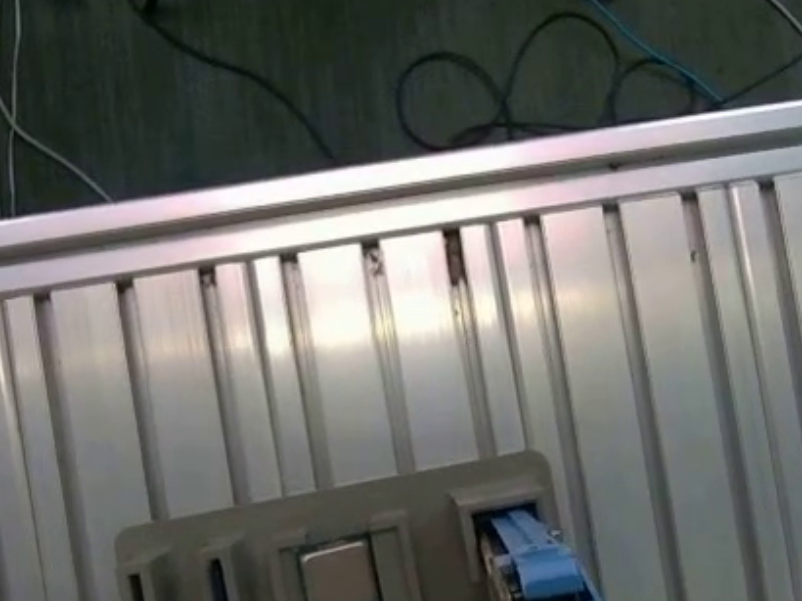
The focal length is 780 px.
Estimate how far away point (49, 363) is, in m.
0.37
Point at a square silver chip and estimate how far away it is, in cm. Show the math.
Location: (339, 584)
Edge pixels: (307, 587), (374, 573)
Apparent size = sqrt((374 - 307)^2 + (587 - 573)^2) = 68 px
Actual size: about 3.1 cm
Depth = focal length * actual size / apparent size = 780 * 3.1 / 68 = 35.6 cm
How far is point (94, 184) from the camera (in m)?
1.21
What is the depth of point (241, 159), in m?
1.21
